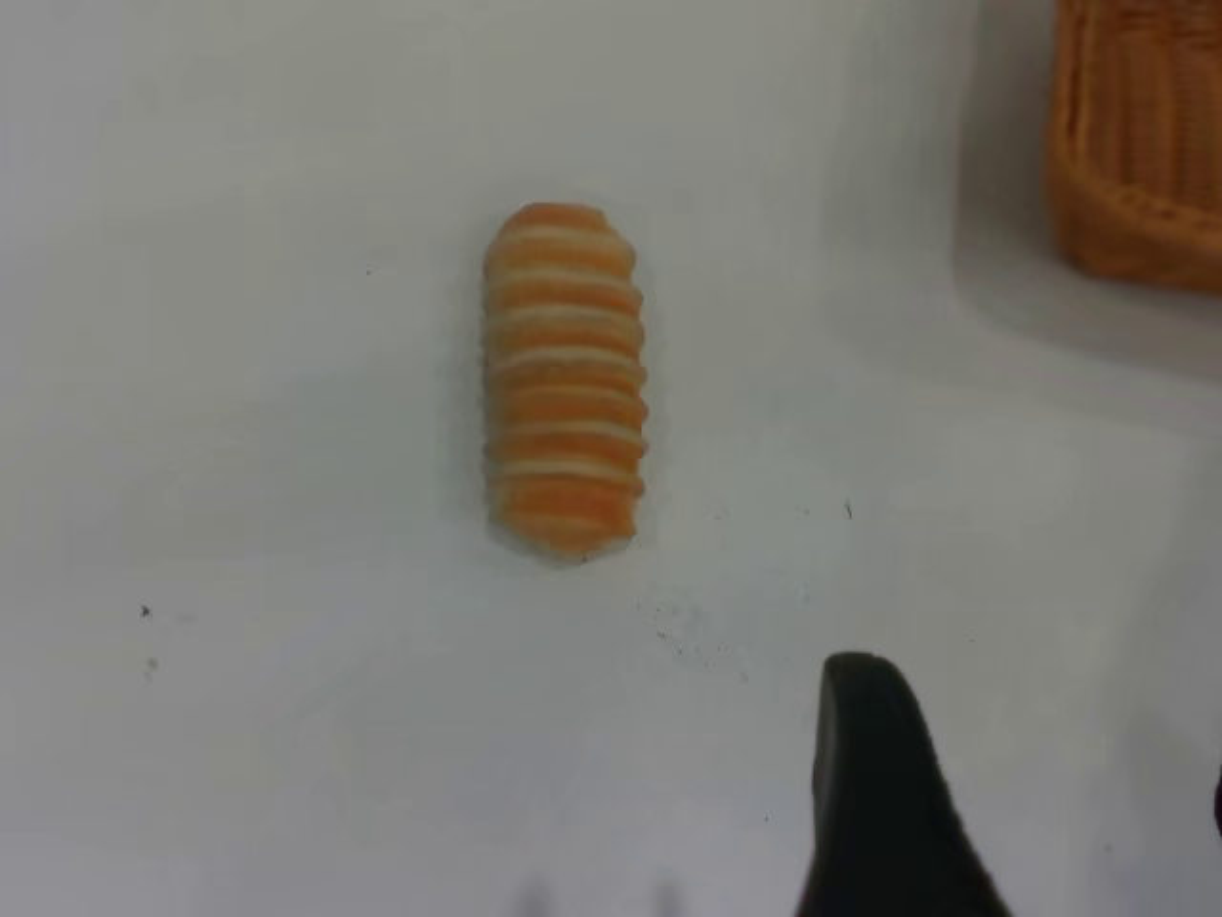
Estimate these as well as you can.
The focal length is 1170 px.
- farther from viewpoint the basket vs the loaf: the basket
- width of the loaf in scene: 5.9 centimeters
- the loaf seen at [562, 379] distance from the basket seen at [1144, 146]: 28.3 centimeters
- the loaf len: 13.7 centimeters
